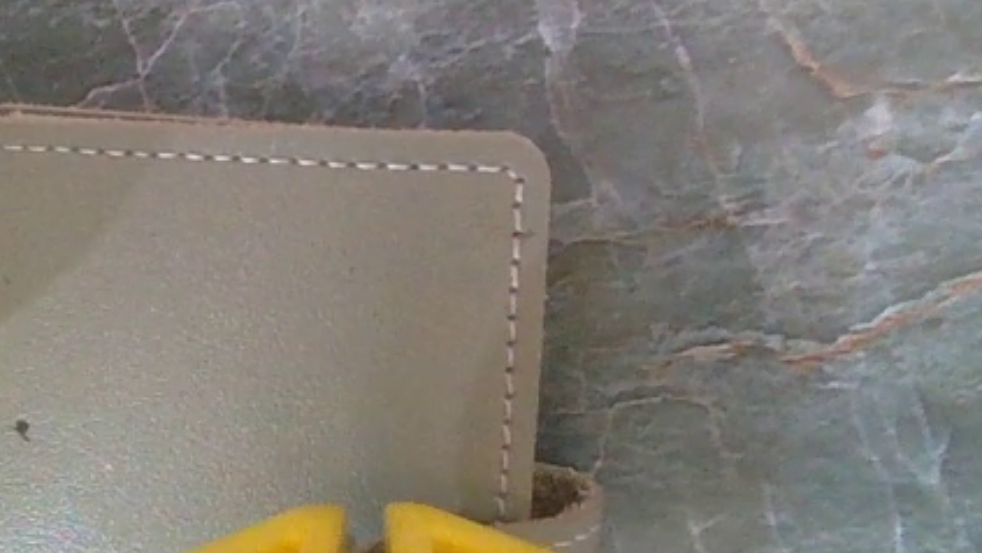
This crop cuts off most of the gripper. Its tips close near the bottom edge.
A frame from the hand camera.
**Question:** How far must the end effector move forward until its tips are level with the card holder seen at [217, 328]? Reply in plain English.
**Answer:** Measured along the approach axis, the fingertips are short of the card holder seen at [217, 328] by 0.013 m.

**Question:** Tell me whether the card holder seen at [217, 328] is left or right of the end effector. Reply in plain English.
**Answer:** The side of the gripper that the card holder seen at [217, 328] is on is the left.

